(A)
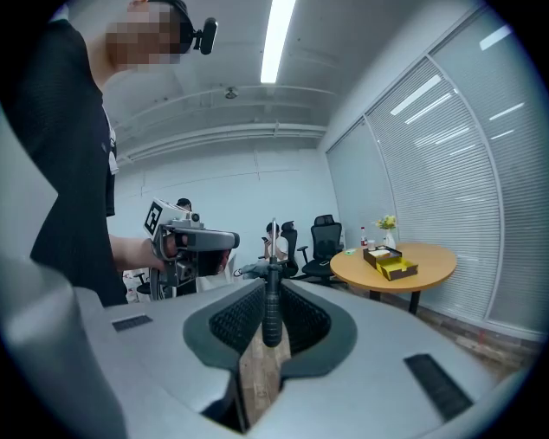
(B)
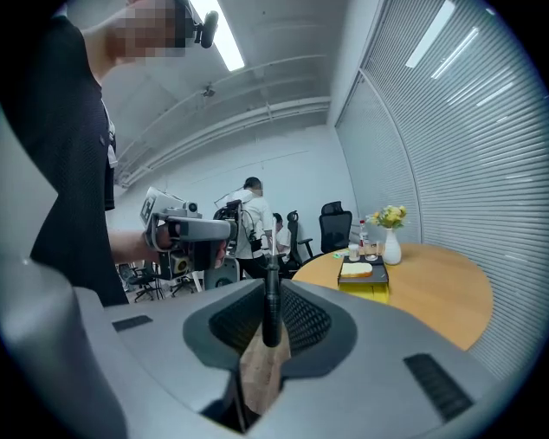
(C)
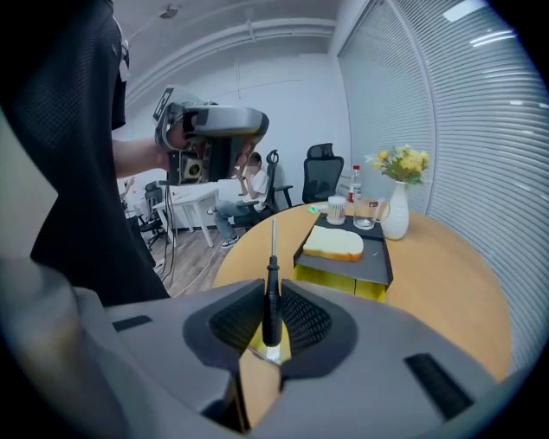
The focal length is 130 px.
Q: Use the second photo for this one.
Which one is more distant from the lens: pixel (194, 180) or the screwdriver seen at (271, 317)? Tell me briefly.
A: Looks like pixel (194, 180).
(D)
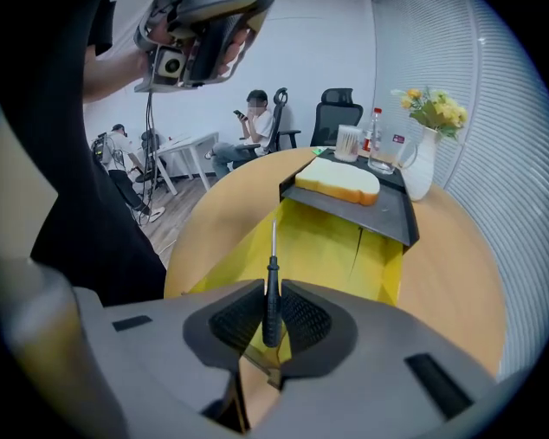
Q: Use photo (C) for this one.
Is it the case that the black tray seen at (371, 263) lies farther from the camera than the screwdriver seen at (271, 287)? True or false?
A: True.
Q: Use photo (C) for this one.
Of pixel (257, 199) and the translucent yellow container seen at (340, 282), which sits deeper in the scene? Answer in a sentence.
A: Pixel (257, 199) is more distant.
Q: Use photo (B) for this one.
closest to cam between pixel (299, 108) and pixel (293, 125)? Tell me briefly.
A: Going with pixel (299, 108).
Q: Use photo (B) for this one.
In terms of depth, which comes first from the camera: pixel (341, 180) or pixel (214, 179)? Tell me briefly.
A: Pixel (341, 180), I think.
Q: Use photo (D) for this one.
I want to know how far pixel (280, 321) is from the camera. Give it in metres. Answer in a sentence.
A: It's about 0.10 meters away.
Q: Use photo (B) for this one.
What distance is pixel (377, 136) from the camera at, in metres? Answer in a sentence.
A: The depth is 0.94 meters.
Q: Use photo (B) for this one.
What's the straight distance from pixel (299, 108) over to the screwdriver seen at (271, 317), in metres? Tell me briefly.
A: About 2.47 meters, straight-line.
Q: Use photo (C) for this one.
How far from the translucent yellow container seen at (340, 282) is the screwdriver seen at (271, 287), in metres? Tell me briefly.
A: Approximately 0.24 meters.
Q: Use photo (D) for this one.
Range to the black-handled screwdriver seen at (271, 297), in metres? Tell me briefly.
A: Maybe 0.10 meters.
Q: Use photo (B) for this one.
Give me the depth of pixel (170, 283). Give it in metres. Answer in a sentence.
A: Pixel (170, 283) sits about 2.18 meters away.
